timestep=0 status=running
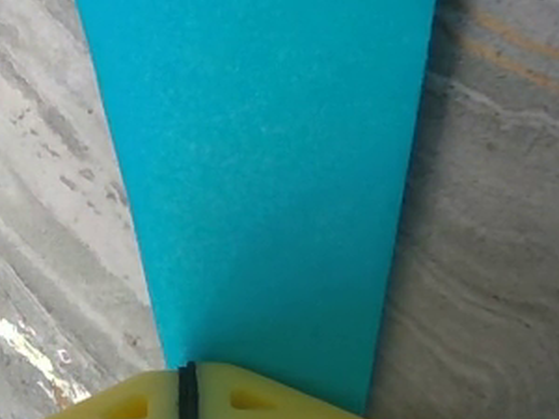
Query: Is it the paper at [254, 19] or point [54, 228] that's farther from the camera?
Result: point [54, 228]
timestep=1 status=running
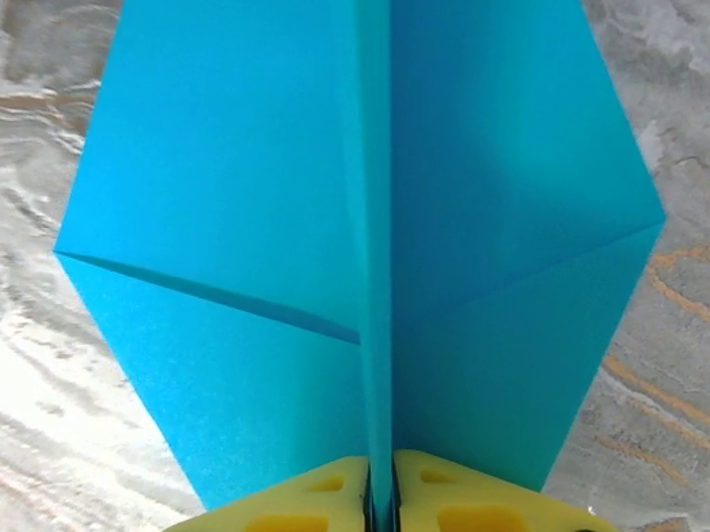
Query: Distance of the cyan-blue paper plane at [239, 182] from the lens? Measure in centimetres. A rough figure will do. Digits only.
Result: 9
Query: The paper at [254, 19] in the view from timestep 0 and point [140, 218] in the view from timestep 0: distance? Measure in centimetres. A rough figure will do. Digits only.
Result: 3
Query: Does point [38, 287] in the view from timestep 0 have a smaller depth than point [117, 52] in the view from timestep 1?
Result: no
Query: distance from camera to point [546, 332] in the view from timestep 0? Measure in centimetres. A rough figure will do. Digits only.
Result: 8
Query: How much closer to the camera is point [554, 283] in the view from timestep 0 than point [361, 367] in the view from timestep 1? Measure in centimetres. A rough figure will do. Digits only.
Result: 2
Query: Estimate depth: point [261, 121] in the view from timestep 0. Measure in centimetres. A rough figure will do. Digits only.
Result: 8
